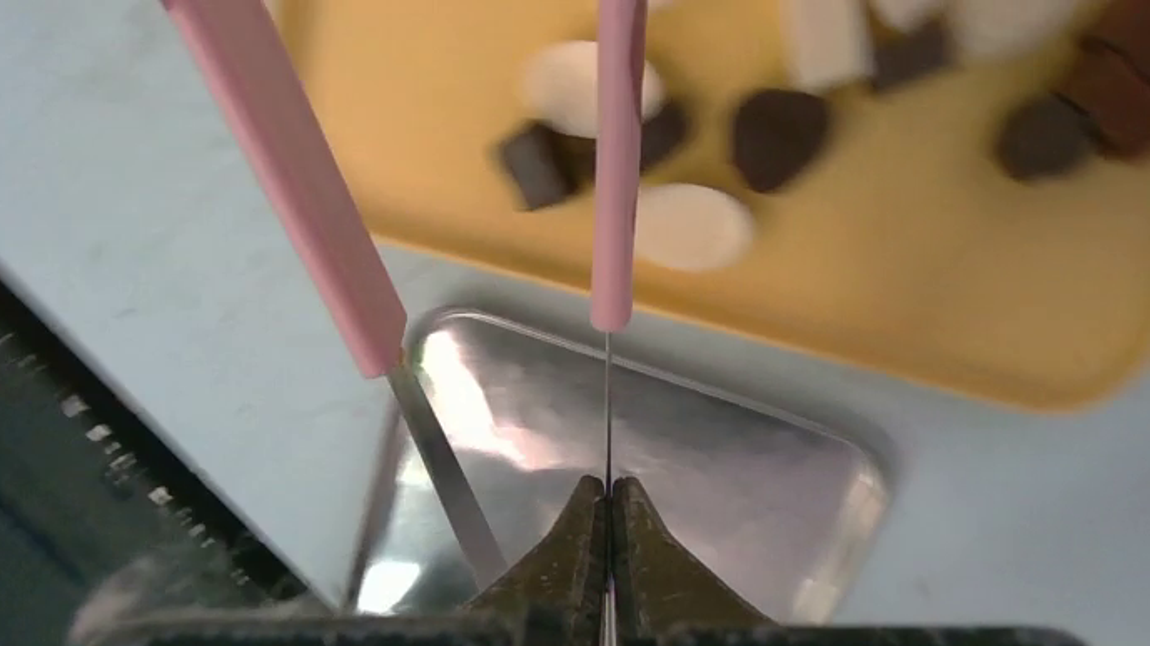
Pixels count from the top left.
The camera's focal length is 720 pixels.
What gripper opening do I need for the chocolate at [780, 117] in millimeters? Tell me briefly.
Best guess: 28 mm.

I want to know how far the yellow plastic tray is from the camera. Give it in millimeters. Tell me briefly.
Maybe 247 mm.

what is distance of the chocolate at [780, 117] to the camera
Give it in millimeters. Tell me briefly.
Looks like 217 mm.

